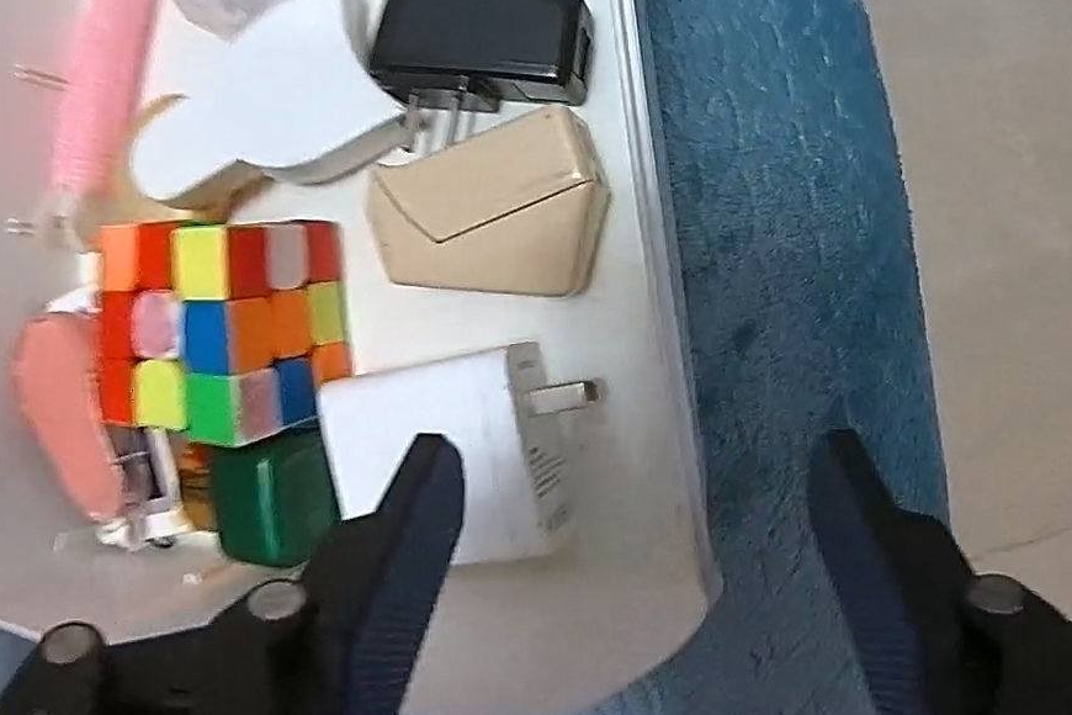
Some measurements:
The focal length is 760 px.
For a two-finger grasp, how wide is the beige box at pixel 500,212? 4.2 centimeters
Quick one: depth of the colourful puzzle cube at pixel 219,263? 16.5 centimeters
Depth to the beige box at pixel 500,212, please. 19.0 centimeters
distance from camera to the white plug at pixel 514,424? 18.2 centimeters
